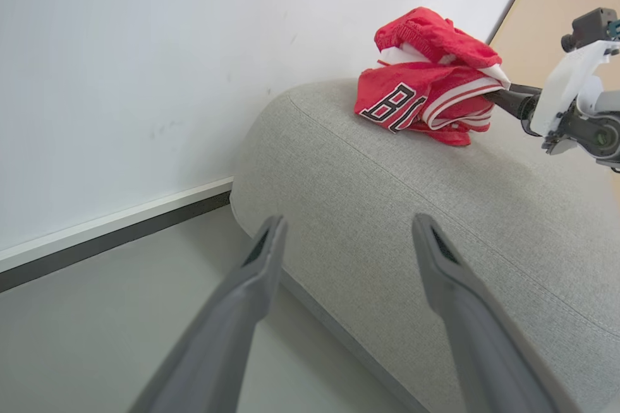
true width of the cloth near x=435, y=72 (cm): 14.9
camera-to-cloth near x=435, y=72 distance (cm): 33.6
